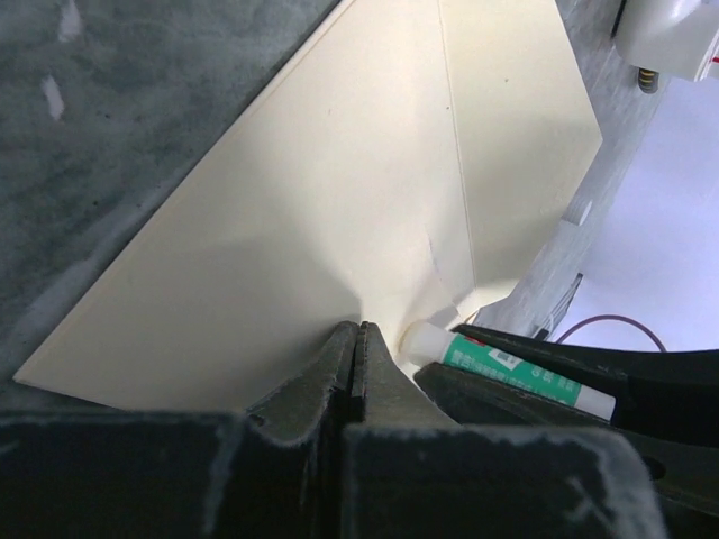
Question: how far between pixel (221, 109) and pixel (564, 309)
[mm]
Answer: approx 785 millimeters

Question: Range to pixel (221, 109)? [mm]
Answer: About 79 millimeters.

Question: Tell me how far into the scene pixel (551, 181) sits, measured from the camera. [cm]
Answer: Around 20.0 centimeters.

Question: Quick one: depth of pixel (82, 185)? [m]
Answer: 0.067 meters, roughly.

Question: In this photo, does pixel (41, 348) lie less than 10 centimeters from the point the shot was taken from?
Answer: yes

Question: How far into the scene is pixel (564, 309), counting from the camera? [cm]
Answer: Estimated at 77.3 centimeters.

